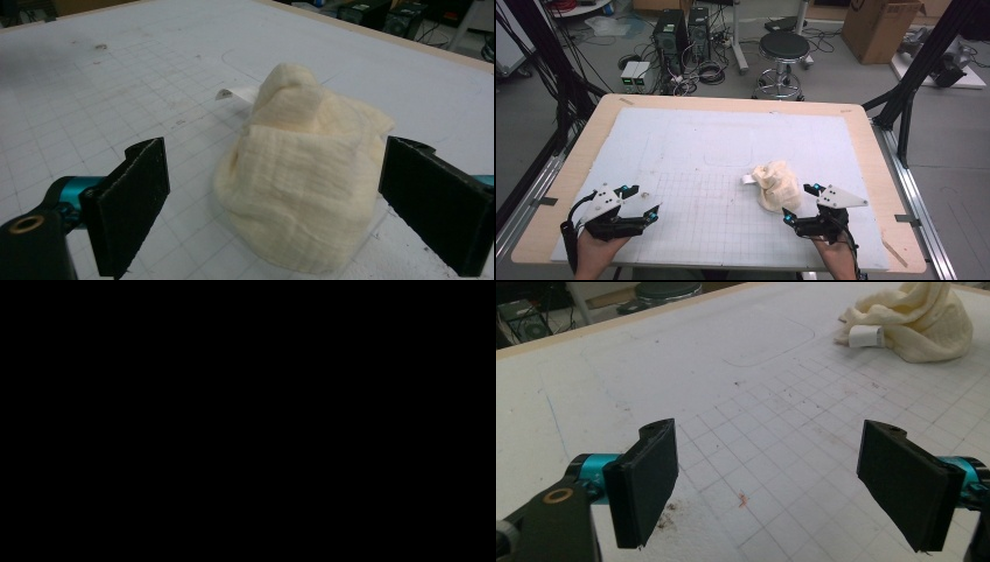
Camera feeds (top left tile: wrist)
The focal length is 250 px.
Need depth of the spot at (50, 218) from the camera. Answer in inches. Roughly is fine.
2 inches.

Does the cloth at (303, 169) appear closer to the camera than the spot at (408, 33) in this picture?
Yes.

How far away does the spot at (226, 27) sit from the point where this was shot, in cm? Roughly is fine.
43 centimeters.

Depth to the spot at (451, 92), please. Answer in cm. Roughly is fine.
29 centimeters.

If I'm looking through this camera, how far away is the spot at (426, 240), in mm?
76 millimeters.

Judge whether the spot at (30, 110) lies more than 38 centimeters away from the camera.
No.

